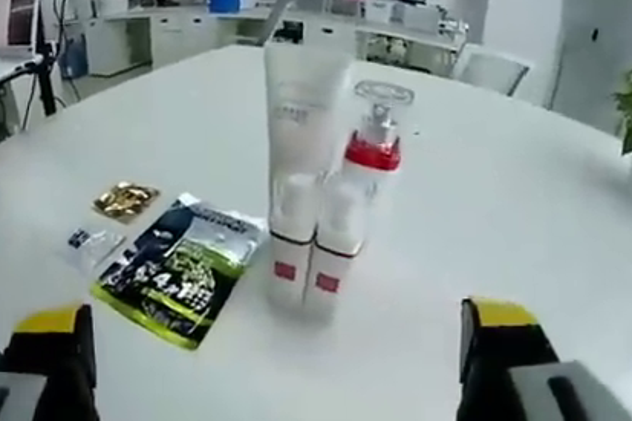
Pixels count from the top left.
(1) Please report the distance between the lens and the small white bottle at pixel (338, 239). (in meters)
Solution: It's 0.185 meters away.
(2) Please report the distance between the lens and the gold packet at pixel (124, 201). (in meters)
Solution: It's 0.353 meters away.
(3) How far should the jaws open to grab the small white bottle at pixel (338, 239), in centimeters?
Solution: I'd estimate 2.7 centimeters.
